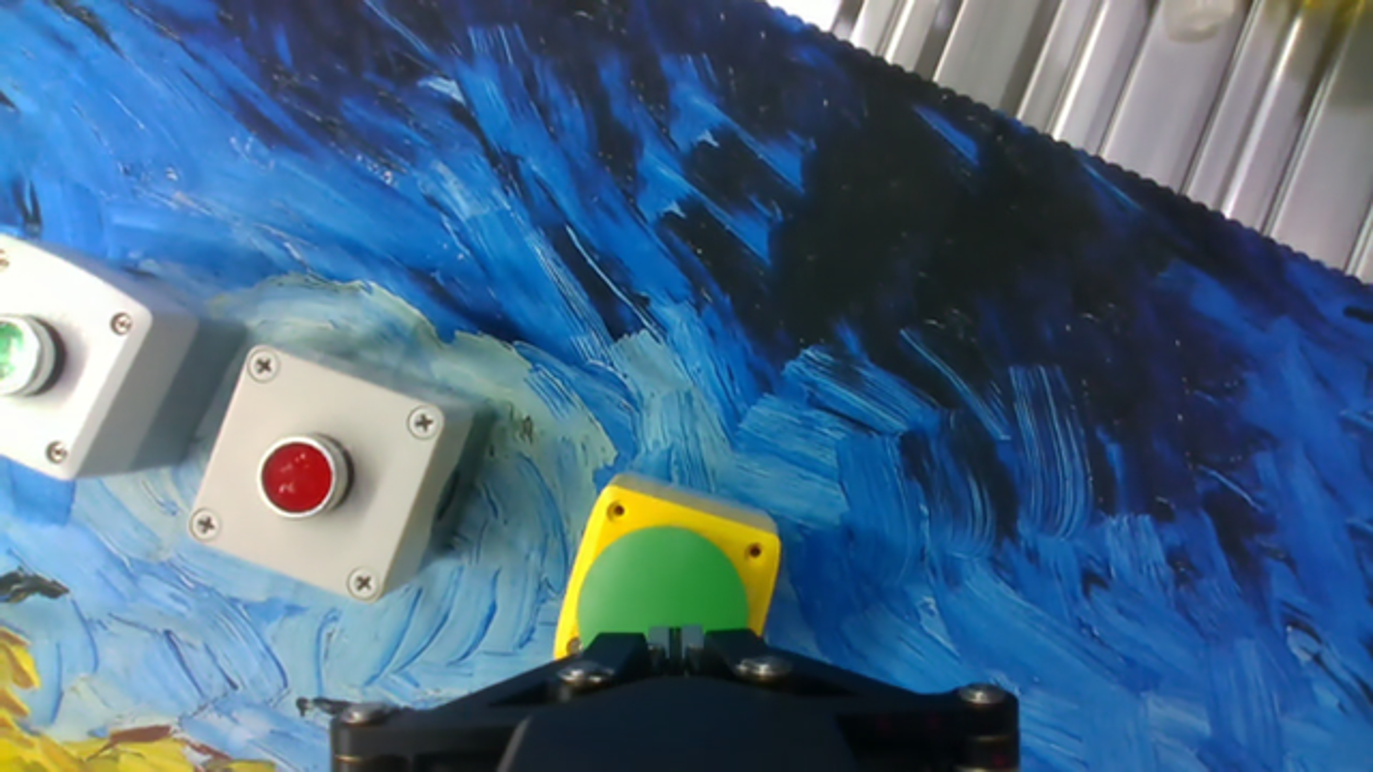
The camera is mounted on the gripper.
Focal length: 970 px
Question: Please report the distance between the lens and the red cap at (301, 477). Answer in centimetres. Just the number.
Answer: 33

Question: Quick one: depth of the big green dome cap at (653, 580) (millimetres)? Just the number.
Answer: 337

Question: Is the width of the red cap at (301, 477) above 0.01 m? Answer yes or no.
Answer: Yes

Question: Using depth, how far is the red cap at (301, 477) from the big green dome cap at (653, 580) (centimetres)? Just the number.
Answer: 12

